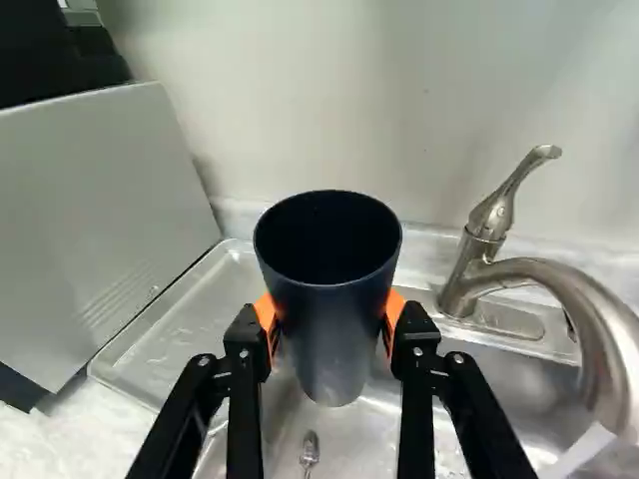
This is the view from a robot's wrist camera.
Relative to the camera, the point at column 233, row 74 sits at a depth of 38 centimeters.
Measured from the camera, the faucet at column 588, row 310 is 16 centimeters away.
The point at column 216, row 52 appears at a camera distance of 37 centimeters.
A straight line from the point at column 481, row 184 to the faucet at column 588, row 310 would be 26 centimeters long.
